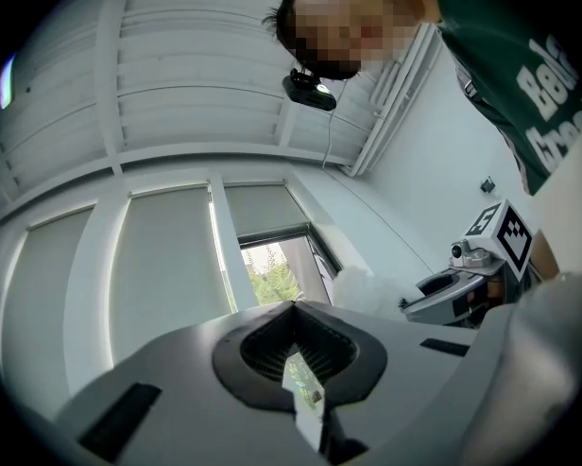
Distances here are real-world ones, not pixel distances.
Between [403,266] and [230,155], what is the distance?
202.3 cm

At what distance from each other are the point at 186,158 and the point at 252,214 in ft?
3.034

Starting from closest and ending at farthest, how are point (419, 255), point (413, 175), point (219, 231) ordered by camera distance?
point (219, 231) → point (419, 255) → point (413, 175)

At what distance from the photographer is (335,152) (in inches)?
75.28

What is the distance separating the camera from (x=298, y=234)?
52.65 inches

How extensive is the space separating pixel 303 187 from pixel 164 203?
1.282m

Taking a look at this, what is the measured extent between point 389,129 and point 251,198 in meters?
2.118

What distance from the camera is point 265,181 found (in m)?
1.513

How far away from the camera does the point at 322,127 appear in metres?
1.551

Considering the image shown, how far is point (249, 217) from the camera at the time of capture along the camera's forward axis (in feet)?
3.849

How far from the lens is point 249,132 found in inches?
51.22

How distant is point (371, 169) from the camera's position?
2.032 m

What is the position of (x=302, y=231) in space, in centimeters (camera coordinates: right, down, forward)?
(11.1, -1.8, 133.7)

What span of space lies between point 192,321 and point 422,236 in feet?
8.255

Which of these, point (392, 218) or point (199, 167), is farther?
point (392, 218)

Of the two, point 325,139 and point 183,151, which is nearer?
point 183,151

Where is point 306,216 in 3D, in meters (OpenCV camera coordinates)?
(0.152, -0.157, 1.380)

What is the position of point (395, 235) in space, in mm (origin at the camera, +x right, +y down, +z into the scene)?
(1095, 29, 1302)

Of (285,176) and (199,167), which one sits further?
(285,176)

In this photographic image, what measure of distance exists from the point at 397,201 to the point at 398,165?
531mm

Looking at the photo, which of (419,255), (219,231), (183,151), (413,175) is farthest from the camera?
(413,175)

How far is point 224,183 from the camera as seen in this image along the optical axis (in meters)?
1.303

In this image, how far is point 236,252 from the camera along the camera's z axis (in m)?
0.721
